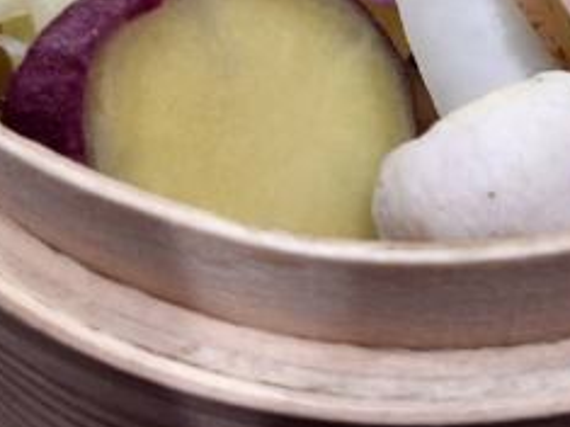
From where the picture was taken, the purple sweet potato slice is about 9.8 inches away.
